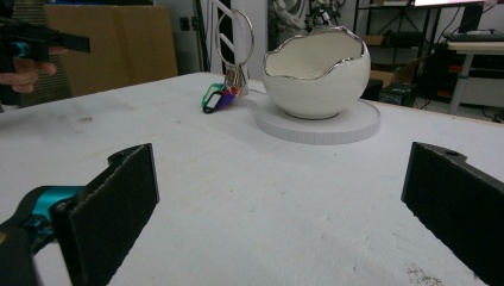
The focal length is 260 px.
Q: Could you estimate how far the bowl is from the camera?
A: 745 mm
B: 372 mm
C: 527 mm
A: B
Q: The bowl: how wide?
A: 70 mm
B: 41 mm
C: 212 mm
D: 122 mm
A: D
